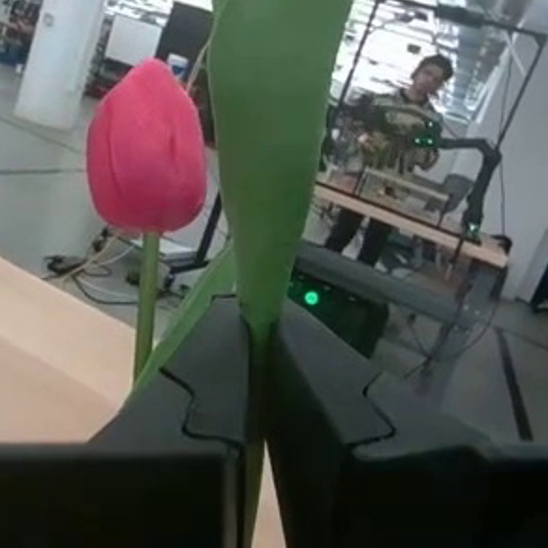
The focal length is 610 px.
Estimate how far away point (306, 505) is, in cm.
7.3
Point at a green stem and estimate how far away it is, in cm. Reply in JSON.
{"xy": [145, 338], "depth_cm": 16.2}
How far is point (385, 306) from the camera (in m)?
2.680
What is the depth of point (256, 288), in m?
0.097
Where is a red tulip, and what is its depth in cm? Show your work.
Position in the image: (145, 147)
Edges: (146, 62), (146, 231)
Span in pixels = 231 − 62 = 169 px
True span ≈ 4.7 cm
Depth = focal length × true span / span in pixels = 610 × 4.7 / 169 = 17.0 cm
